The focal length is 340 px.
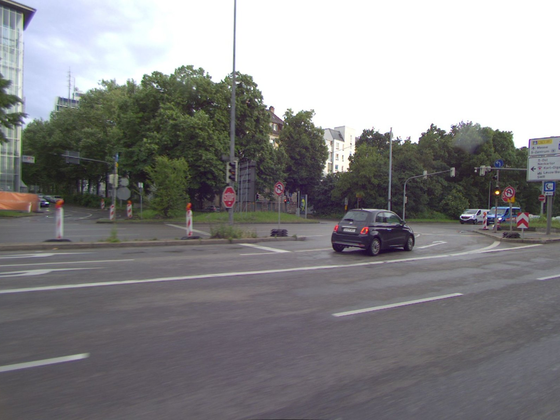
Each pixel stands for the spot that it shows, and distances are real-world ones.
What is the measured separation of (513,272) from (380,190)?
4026 centimetres

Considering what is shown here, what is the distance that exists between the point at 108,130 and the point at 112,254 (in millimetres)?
61502

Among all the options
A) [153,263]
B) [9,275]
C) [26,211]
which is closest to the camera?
[9,275]

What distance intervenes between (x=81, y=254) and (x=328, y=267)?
20.5ft

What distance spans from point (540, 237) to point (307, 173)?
3986cm

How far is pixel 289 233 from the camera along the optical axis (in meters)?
16.5

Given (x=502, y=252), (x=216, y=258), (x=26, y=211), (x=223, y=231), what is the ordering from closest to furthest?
1. (x=216, y=258)
2. (x=502, y=252)
3. (x=223, y=231)
4. (x=26, y=211)

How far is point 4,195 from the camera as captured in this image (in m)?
36.6

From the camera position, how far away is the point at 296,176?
5383cm

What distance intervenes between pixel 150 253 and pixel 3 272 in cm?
335

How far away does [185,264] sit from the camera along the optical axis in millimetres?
7929

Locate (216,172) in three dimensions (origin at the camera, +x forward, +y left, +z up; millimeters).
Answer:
(35467, 6441, 3721)

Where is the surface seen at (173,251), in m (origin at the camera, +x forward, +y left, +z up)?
(10.05, 3.07, -1.15)

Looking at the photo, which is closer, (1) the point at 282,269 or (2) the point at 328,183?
(1) the point at 282,269

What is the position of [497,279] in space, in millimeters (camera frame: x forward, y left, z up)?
(7297, -4692, -1434)

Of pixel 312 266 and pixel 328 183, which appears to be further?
pixel 328 183

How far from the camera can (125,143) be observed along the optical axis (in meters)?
42.7

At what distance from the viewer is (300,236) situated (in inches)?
664

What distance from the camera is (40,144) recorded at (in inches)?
2727

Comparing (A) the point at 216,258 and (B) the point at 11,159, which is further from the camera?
(B) the point at 11,159

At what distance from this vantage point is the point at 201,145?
116 ft

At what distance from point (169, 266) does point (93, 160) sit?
56.0 m

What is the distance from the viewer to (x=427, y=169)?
174 feet
